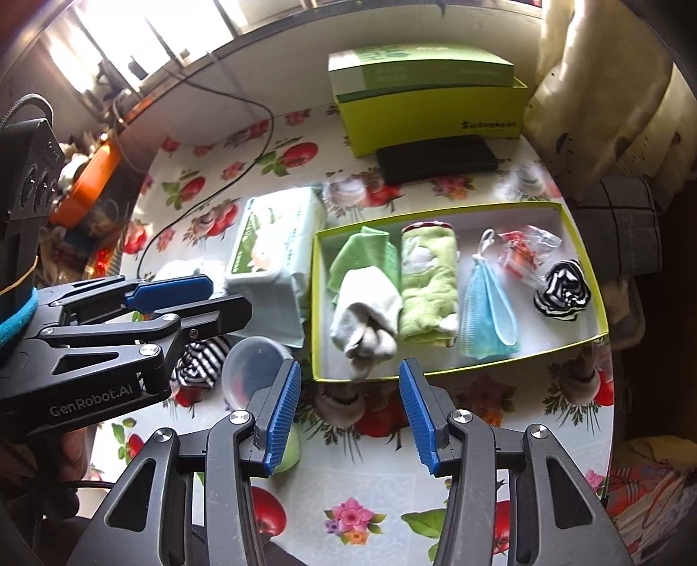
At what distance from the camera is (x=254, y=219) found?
0.268 metres

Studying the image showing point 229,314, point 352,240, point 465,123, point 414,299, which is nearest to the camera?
point 229,314

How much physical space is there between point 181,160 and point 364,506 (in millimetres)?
714

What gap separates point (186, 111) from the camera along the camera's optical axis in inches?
15.74

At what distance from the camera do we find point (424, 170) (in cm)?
30.7

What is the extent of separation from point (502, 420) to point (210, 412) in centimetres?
31.4

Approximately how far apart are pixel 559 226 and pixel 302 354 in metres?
0.314

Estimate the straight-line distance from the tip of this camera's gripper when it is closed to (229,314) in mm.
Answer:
66

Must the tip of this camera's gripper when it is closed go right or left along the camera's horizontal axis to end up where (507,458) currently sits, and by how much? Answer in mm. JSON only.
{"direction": "right", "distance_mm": 48}

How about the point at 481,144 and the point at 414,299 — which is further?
the point at 481,144

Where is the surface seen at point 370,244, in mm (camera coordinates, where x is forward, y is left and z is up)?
(241, -21, 47)

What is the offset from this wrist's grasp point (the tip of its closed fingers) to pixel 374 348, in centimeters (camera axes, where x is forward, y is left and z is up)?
(6.5, -1.8, -0.2)

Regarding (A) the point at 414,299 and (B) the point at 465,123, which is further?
(B) the point at 465,123

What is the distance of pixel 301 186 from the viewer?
1.189 feet

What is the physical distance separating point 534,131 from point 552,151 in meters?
0.043

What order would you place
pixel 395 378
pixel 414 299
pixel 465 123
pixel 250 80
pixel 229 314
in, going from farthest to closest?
pixel 250 80
pixel 465 123
pixel 414 299
pixel 395 378
pixel 229 314

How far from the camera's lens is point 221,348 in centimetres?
28.0

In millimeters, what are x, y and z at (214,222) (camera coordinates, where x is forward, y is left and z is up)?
(387, 219, 120)

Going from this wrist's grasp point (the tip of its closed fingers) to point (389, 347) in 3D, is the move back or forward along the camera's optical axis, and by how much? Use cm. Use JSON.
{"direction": "forward", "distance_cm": 6.3}

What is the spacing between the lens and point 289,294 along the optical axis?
23.5cm

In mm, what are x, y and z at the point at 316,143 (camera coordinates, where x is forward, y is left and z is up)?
(399, 53, 258)

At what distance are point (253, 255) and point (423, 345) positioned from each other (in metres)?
0.180

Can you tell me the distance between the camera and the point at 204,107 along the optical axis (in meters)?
0.403

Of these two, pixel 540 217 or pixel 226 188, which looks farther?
pixel 226 188

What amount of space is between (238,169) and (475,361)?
1.601ft

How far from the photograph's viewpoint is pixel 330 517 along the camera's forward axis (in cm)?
19.5

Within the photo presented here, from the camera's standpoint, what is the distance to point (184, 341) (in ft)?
0.324
